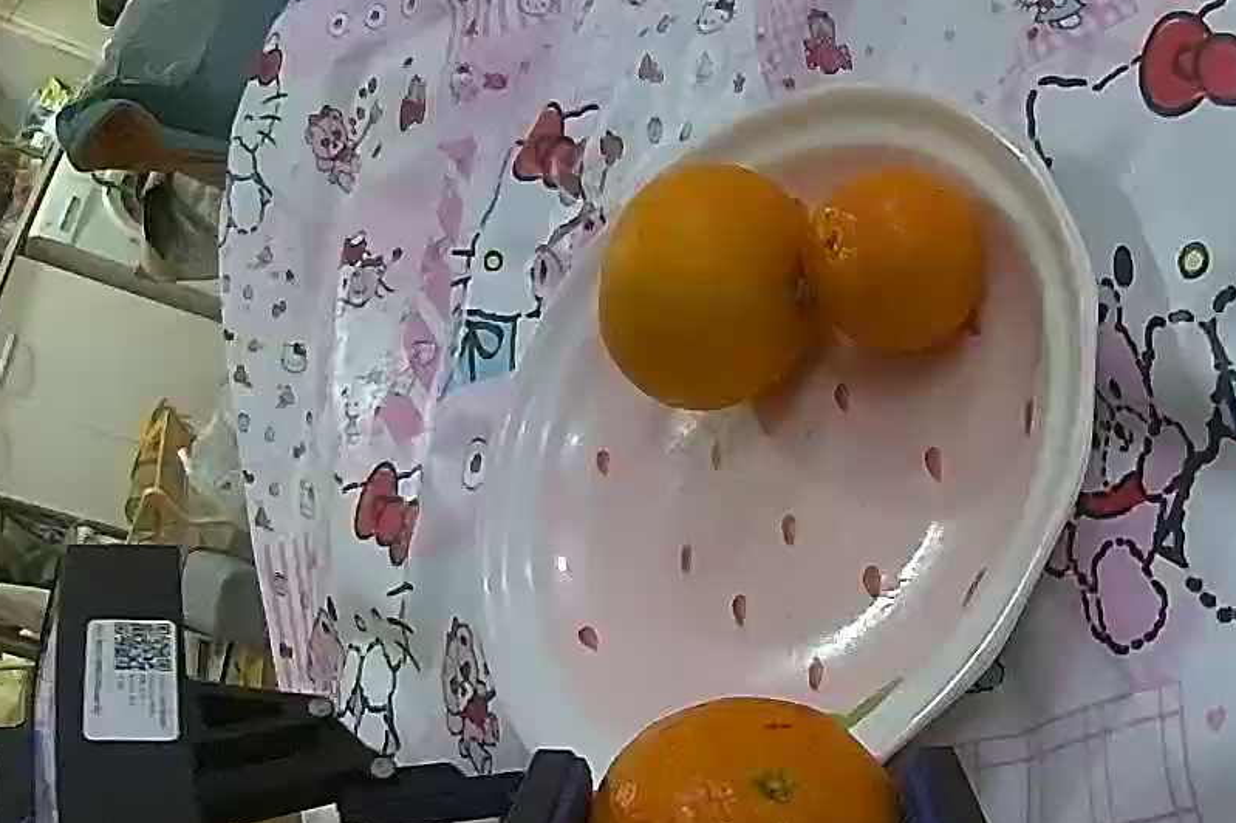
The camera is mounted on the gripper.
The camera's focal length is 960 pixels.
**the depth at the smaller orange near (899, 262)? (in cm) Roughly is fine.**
20 centimeters.

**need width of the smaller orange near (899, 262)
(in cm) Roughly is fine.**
4 centimeters.

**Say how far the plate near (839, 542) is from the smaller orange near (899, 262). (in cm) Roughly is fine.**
7 centimeters.

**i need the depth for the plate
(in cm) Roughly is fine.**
23 centimeters.

